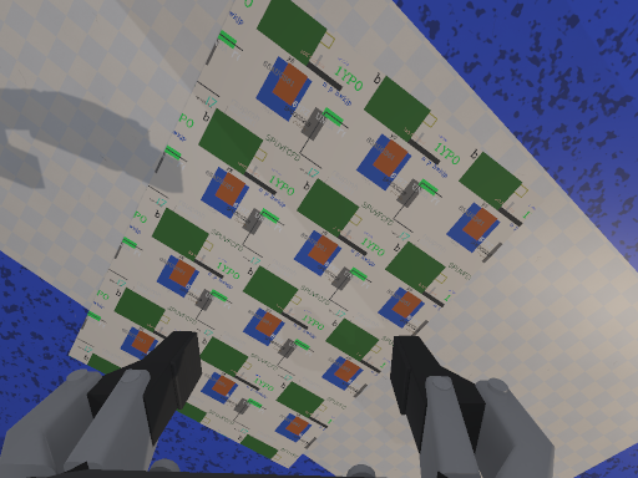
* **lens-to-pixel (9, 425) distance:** 25.4 centimeters
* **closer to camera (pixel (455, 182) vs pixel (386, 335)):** pixel (455, 182)
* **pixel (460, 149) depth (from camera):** 16.5 centimeters
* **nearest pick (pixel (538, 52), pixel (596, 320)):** pixel (538, 52)
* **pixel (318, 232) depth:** 18.5 centimeters
